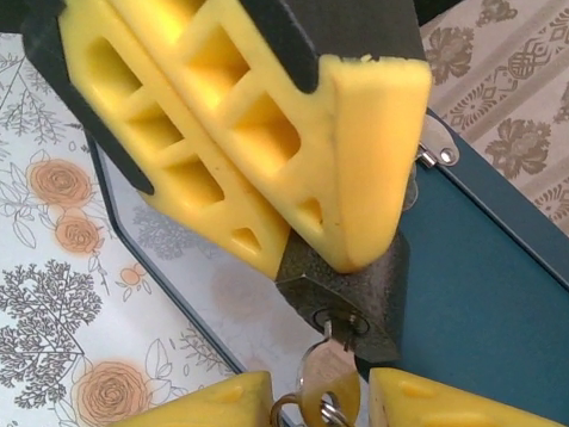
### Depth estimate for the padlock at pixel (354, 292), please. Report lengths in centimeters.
Approximately 8.4cm.

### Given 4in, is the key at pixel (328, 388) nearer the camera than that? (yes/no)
yes

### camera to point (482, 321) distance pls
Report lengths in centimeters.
Estimated at 11.6cm.

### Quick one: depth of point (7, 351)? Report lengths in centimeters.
24.9cm, roughly.

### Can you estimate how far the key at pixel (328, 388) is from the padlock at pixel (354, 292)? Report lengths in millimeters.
It's about 19mm.

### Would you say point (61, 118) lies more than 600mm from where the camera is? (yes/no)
no

